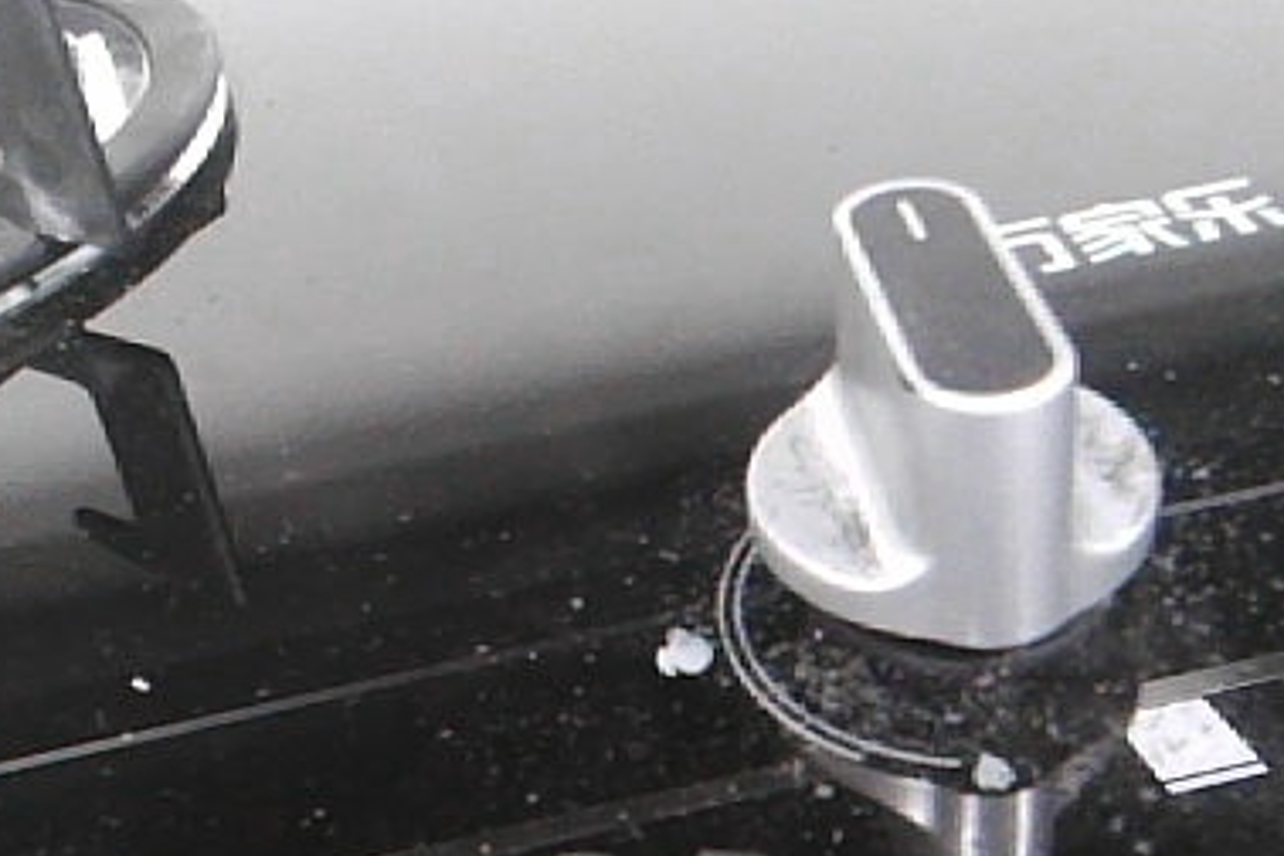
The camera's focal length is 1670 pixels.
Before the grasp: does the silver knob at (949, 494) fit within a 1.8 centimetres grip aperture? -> no
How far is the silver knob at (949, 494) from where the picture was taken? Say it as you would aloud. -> sixteen centimetres
